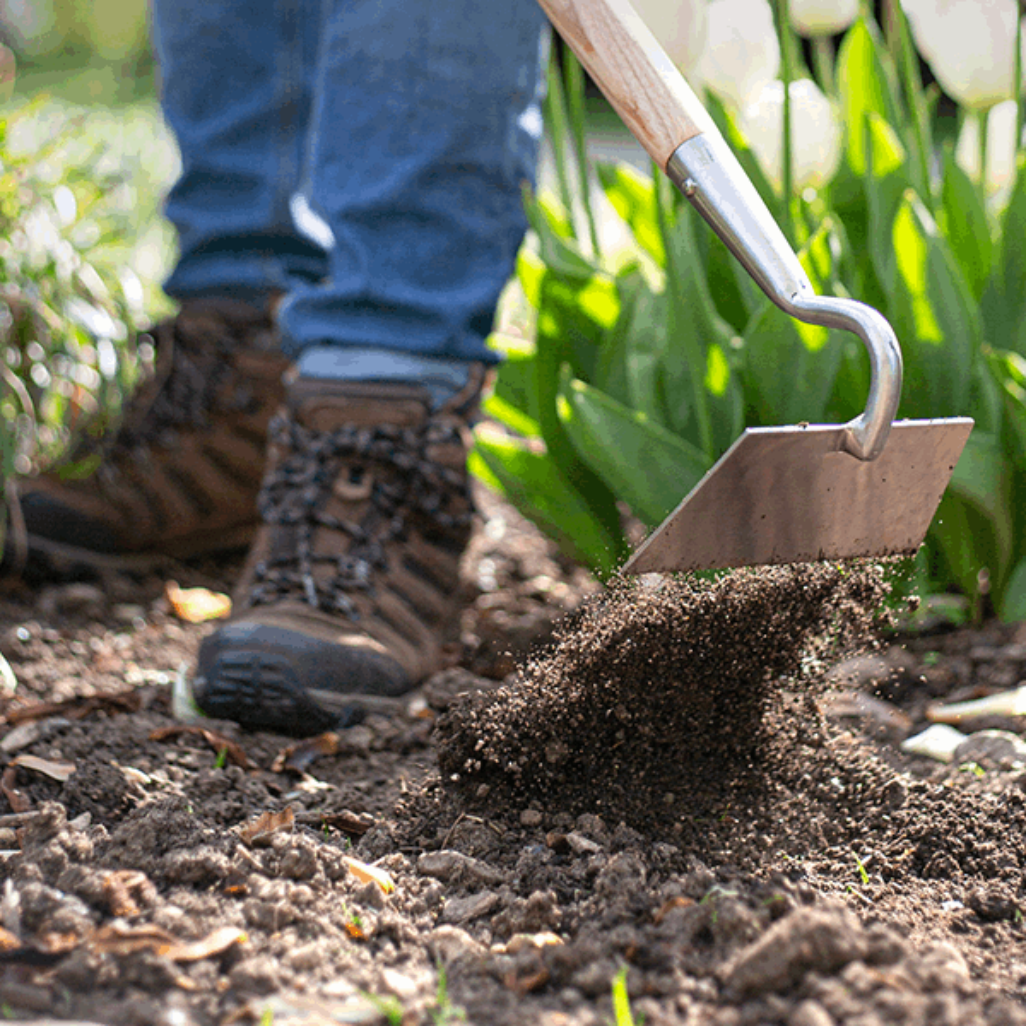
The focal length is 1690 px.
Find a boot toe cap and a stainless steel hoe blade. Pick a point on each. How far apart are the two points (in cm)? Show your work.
Boot toe cap: at (289, 679), depth ≈ 85.1 cm
Stainless steel hoe blade: at (809, 500), depth ≈ 68.7 cm
Gap in the image plane ≈ 24.9 cm
Depth gap = 85.1 - 68.7 = 16.4 cm
Straight-line distance = √(gap in the image plane² + depth gap²) = √(24.9² + 16.4²) = 29.8 cm
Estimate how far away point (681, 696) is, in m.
0.732
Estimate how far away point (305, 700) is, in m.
0.852
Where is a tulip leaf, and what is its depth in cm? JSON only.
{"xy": [932, 315], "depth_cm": 90.8}
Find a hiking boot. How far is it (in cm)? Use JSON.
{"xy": [347, 560], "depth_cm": 93.2}
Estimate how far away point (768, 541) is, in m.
0.690
